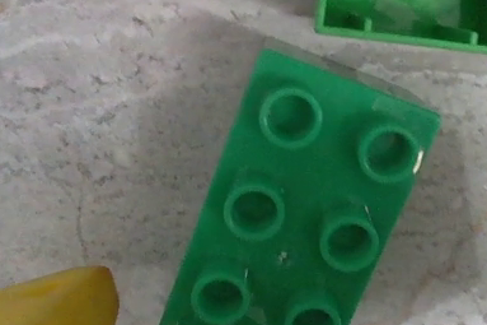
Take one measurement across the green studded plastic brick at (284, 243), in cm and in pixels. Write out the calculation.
Physical size: about 3.0 cm
Edge pixels: (202, 212), (369, 277)
Apparent size = sqrt((369 - 202)^2 + (277 - 212)^2) = 179 px
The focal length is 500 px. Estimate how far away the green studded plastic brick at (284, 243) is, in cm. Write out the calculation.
Depth = focal length * physical size / apparent size = 500 * 3.0 / 179 = 8.4 cm
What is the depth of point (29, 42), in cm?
9.2
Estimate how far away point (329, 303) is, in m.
0.08
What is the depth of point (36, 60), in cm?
9.3
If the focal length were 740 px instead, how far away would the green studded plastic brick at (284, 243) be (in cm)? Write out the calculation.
Depth = focal length * physical size / apparent size = 740 * 3.0 / 179 = 12.4 cm
